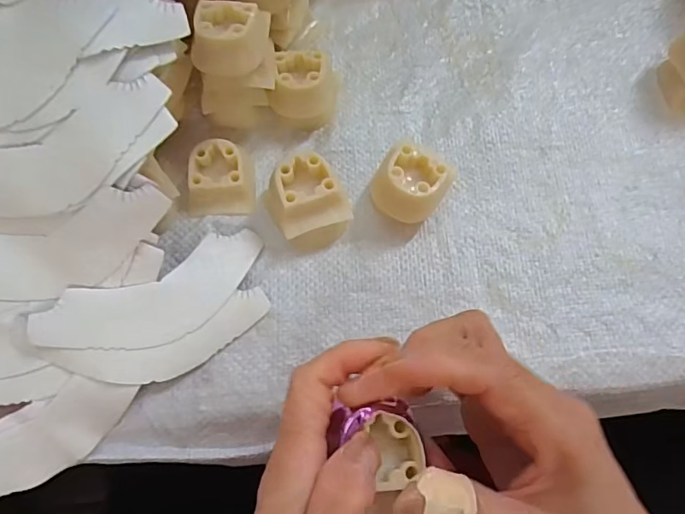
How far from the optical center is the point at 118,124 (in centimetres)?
21.4

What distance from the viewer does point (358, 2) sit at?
1.093 feet

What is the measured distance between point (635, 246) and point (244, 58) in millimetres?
241

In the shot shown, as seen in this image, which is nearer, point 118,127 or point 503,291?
point 118,127

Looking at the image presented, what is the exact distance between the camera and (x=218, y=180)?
0.888 feet

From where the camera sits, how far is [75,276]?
231 mm

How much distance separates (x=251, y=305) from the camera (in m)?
0.256

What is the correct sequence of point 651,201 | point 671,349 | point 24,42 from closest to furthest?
point 24,42 → point 671,349 → point 651,201

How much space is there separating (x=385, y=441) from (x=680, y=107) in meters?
0.284

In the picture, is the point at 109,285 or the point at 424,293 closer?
the point at 109,285

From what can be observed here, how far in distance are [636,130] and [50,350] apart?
1.154ft

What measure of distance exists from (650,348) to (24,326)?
314 mm

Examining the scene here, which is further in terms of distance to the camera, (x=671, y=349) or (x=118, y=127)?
(x=671, y=349)

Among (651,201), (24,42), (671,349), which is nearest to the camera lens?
(24,42)

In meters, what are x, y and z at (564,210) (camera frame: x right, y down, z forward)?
(0.131, -0.027, 0.286)

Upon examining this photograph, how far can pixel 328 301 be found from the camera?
262 mm

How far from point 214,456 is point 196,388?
0.038 m

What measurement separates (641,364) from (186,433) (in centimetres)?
23.9

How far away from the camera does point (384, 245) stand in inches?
10.86

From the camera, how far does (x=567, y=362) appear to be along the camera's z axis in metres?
0.255

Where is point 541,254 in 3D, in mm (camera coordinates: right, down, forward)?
(113, -2, 276)

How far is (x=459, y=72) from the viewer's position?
31.5cm

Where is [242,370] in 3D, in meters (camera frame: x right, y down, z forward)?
(-0.051, 0.059, 0.250)
